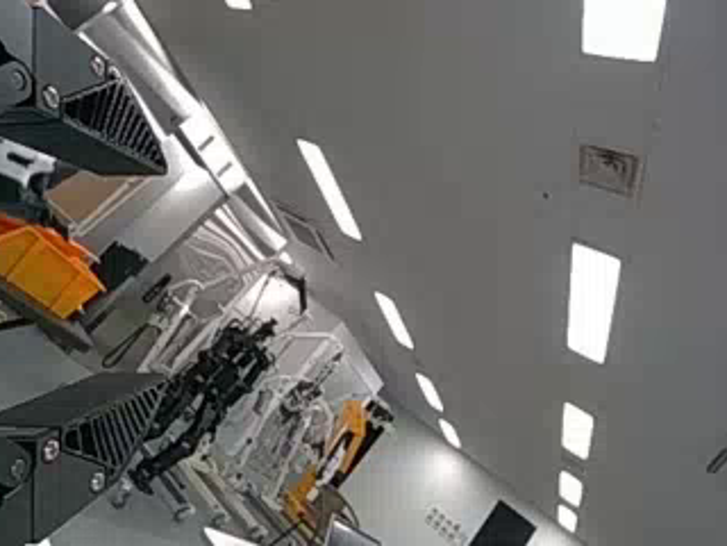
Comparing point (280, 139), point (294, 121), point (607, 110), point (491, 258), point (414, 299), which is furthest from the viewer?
point (414, 299)

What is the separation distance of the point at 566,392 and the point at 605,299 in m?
1.736

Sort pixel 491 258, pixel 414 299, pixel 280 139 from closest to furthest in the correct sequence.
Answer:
pixel 491 258 < pixel 280 139 < pixel 414 299

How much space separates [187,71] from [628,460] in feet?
18.374

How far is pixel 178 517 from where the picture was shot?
3.119 m

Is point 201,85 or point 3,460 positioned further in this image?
point 201,85

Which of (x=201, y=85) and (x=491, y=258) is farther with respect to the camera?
(x=201, y=85)

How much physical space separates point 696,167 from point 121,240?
16.991 ft

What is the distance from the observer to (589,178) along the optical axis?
8.094 ft

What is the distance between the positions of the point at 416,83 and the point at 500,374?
3.367 m

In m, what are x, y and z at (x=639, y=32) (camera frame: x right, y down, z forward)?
(0.948, -0.828, 1.747)

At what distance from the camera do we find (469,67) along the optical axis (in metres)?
2.437

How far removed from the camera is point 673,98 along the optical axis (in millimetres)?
1898

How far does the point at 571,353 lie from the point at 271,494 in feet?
11.305

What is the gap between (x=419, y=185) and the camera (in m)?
3.554

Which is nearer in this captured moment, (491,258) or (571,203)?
(571,203)

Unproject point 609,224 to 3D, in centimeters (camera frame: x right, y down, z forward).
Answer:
(126.1, -25.2, 260.9)

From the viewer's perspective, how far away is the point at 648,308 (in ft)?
9.566

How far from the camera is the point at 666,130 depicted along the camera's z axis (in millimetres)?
2012

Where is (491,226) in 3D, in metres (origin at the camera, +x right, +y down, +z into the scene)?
(0.844, -0.310, 3.334)

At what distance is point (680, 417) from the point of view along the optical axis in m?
3.538

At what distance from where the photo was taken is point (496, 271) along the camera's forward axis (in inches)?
146.44

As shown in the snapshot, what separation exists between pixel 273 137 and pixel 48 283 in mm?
3472
